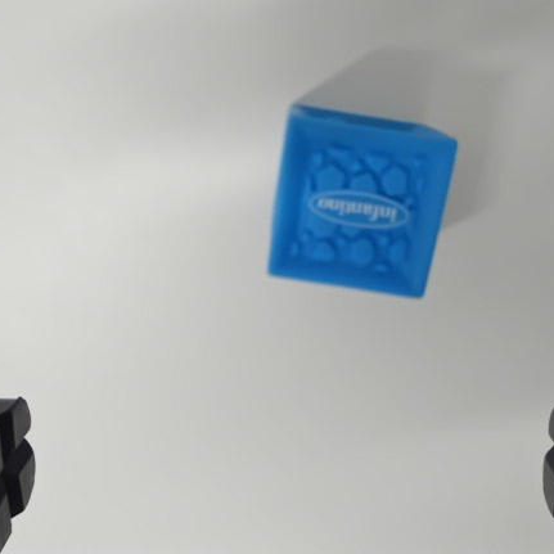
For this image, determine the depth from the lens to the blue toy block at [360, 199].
Roughly 21.1 cm.
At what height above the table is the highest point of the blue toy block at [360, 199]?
Roughly 5.0 cm.
